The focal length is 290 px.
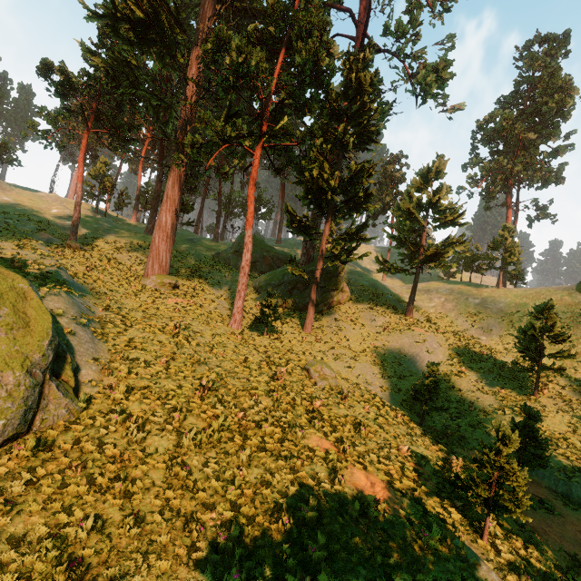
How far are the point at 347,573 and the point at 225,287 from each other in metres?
26.8

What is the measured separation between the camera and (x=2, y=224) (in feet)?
85.9

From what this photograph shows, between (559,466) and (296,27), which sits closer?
(559,466)

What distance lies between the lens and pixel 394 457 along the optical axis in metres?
11.8

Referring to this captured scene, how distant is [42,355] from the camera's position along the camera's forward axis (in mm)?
8664

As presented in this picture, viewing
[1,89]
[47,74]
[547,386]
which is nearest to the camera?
[547,386]

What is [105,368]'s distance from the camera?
37.4ft

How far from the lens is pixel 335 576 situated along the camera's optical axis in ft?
22.0

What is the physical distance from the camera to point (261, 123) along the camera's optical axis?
69.2ft

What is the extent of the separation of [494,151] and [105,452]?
66523 millimetres

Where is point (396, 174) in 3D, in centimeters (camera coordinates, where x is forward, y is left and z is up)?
(5019, -1827, 2000)

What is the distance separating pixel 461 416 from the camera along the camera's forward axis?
56.9ft

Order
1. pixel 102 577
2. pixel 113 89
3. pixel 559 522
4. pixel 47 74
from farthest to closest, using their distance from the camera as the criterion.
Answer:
pixel 113 89, pixel 47 74, pixel 559 522, pixel 102 577

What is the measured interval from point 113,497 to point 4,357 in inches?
189

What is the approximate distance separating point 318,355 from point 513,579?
14.0m

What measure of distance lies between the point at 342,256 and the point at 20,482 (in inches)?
789

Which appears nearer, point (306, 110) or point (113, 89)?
point (306, 110)

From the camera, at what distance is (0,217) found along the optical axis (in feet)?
88.4

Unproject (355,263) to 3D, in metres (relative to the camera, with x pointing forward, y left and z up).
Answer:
(65.75, -14.69, 6.06)

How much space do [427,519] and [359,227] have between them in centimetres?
1857

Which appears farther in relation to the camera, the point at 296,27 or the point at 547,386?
the point at 296,27

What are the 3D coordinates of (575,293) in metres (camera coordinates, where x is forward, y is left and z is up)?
(30.34, -29.73, -0.33)

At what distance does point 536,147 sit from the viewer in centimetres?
4744
